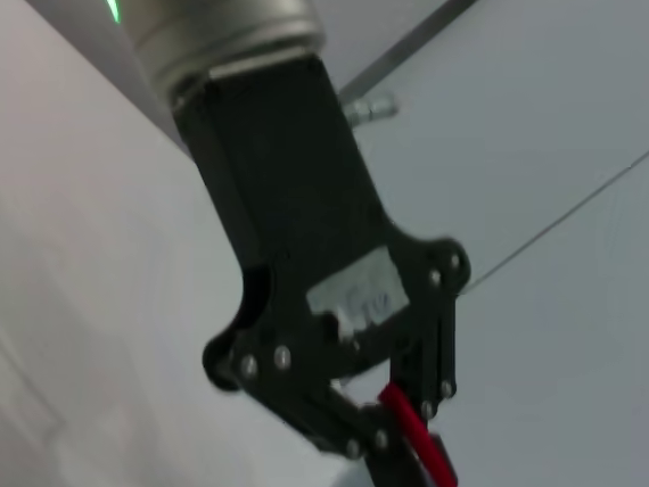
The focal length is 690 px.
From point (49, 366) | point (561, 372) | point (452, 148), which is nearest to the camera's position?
point (49, 366)

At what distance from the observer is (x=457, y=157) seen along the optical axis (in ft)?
2.687

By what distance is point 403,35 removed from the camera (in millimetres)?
956

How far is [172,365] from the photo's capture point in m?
0.441

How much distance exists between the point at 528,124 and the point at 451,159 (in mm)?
97

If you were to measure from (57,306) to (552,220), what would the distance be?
19.59 inches

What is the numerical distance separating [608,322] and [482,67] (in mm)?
415

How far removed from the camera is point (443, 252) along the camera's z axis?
0.796 ft

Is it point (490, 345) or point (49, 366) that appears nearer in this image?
point (49, 366)

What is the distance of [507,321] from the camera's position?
0.659 meters

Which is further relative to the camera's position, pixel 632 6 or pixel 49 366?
pixel 632 6

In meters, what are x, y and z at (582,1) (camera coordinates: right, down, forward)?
(0.330, -0.309, 0.878)

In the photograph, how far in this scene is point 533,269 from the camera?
68.0cm

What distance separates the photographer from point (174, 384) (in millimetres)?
429

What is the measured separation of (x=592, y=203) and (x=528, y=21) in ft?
1.075

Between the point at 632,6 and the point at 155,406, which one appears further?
the point at 632,6

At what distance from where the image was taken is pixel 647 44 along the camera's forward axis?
787 mm

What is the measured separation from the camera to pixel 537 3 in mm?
914

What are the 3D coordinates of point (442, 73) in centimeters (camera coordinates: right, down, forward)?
(15.8, -22.9, 92.4)

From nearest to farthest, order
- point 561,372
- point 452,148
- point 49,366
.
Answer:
point 49,366
point 561,372
point 452,148

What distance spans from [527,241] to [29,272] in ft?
1.596

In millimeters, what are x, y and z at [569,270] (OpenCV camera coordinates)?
(236, 26, 659)

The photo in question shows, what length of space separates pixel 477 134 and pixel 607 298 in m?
0.280
